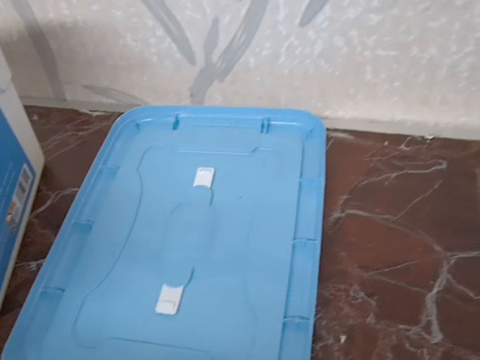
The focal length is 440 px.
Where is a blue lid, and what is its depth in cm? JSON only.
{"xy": [165, 329], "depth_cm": 36.4}
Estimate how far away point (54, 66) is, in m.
0.584
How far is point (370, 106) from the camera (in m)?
0.510
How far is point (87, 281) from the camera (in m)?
0.401
